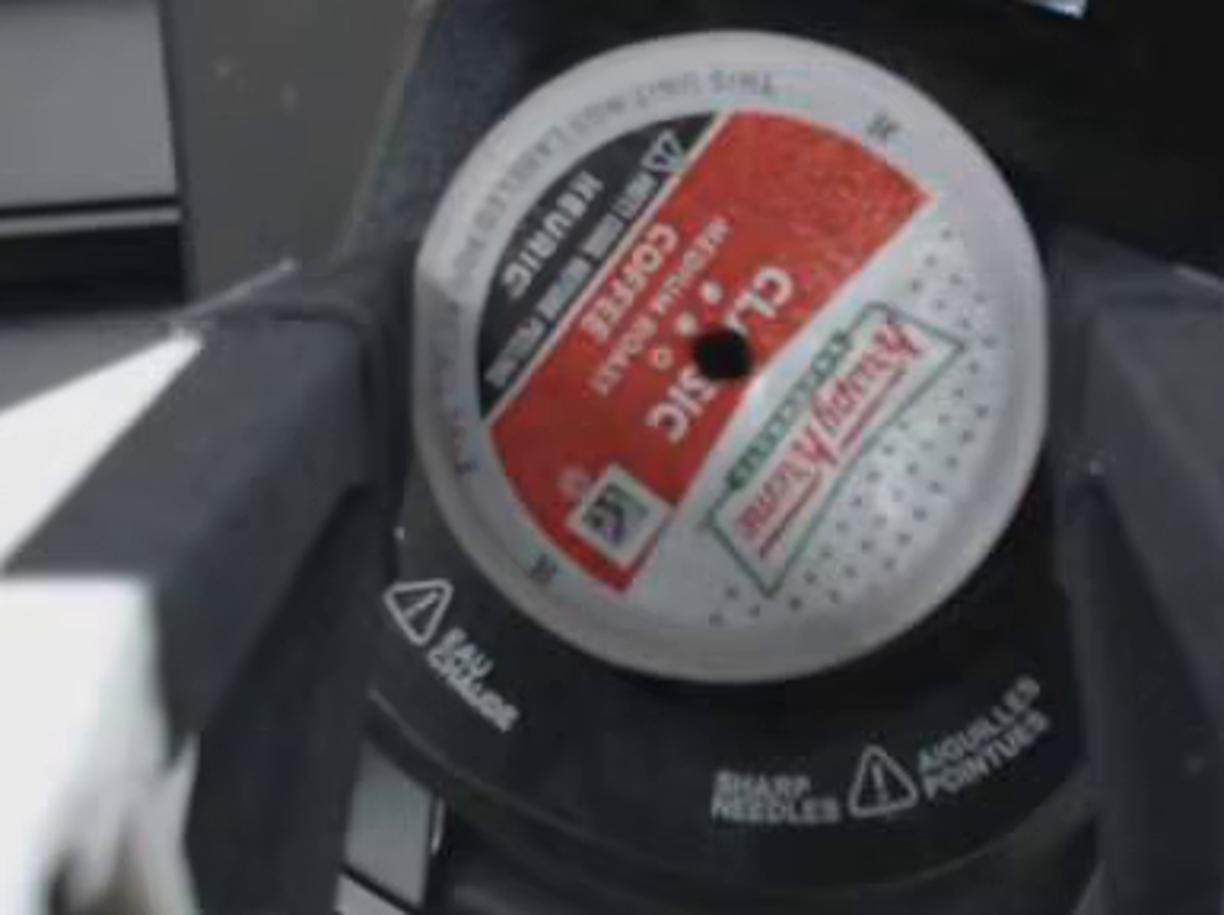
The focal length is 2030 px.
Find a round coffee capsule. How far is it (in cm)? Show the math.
Pixel: (732, 306)
Edges: (729, 33), (729, 681)
Span in pixels = 681 - 33 = 648 px
Physical span: about 3.9 cm
Distance = focal length * physical span / span in pixels = 2030 * 3.9 / 648 = 12.2 cm
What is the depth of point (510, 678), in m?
0.182
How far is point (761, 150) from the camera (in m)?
0.121
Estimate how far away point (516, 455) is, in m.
0.123
